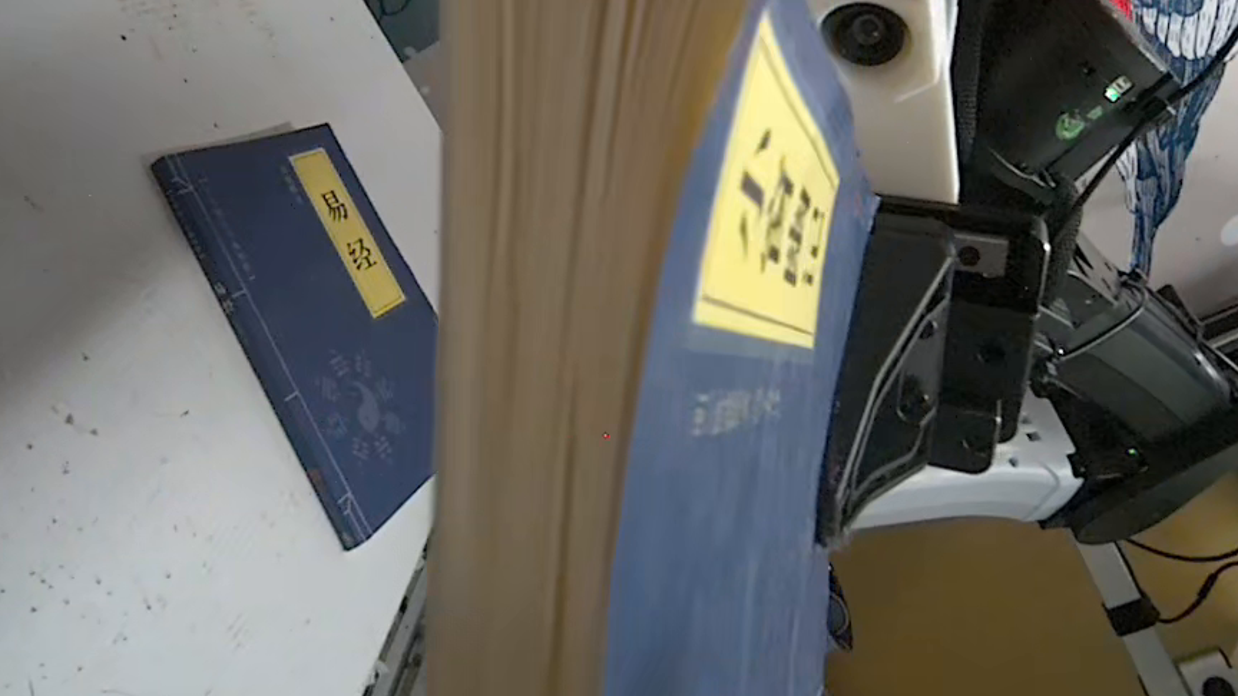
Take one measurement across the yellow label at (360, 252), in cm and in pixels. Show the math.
Real size ≈ 9.2 cm
Edges: (306, 152), (392, 310)
Size in pixels = sqrt((392 - 306)^2 + (310 - 152)^2) = 180 px
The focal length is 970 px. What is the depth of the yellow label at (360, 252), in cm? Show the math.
Depth = focal length * real size / size in pixels = 970 * 9.2 / 180 = 49.6 cm
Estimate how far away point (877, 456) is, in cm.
25.2
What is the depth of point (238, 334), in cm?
43.0
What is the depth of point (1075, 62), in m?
0.30
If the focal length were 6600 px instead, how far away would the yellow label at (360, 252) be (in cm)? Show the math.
Depth = focal length * real size / size in pixels = 6600 * 9.2 / 180 = 337.3 cm
